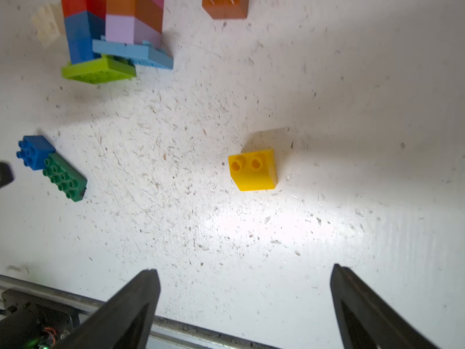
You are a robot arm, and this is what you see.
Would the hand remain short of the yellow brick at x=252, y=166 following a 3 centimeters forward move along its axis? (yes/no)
Yes

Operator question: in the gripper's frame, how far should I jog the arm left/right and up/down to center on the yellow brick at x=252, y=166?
Right 0.8 centimeters and up 2.4 centimeters

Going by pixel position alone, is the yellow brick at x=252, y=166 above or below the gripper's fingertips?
Above

